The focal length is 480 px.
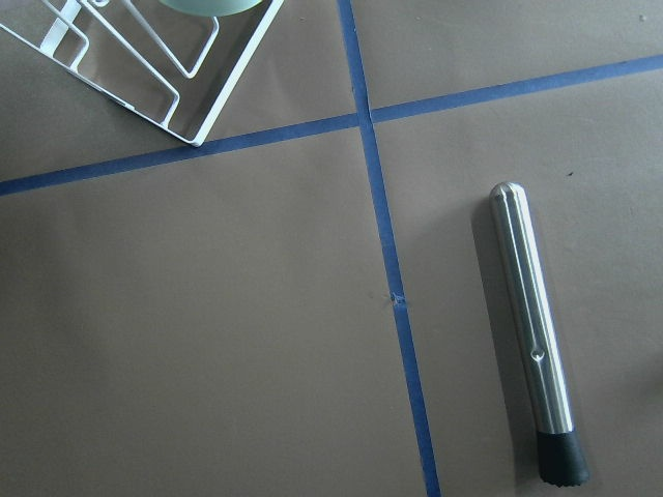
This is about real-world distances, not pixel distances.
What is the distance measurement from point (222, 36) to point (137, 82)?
0.070 m

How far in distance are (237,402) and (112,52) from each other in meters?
0.270

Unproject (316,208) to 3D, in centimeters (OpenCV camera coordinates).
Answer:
(-1.1, -3.1, 34.8)

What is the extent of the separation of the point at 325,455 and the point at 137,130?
0.893ft

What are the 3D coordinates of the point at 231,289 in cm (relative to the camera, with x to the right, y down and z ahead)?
(-7.3, 2.8, 35.0)

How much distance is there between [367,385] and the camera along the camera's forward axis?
0.347m

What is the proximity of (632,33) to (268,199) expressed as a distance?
28.4 cm

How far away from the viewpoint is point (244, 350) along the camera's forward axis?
0.350m

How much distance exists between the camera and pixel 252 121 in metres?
0.348

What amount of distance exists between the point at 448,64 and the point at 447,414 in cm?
25.1

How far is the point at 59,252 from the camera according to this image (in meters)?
0.353

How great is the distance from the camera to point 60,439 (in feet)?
1.159

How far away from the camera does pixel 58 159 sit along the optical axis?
0.352 meters

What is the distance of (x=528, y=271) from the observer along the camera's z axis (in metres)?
0.325

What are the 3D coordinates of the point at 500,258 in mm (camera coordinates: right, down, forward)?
(120, 5, 343)

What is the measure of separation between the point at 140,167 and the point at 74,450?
0.214m

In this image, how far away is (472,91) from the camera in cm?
34.3

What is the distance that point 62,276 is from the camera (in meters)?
0.353
